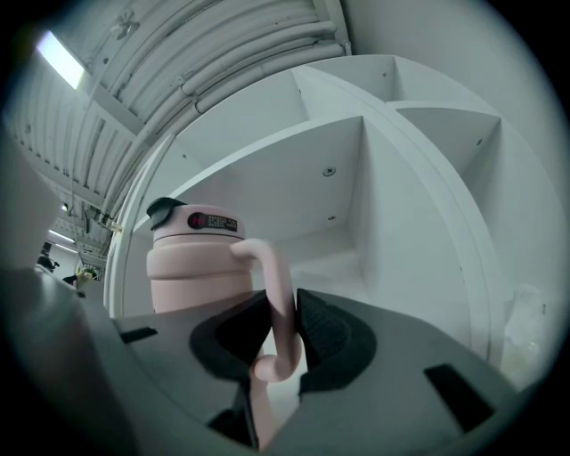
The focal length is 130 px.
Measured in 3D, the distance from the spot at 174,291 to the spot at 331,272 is 25.8 centimeters.
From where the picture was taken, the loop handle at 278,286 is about 8.9 centimeters away.
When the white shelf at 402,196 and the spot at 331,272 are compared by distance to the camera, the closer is the white shelf at 402,196.
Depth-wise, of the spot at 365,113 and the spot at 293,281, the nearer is the spot at 365,113.
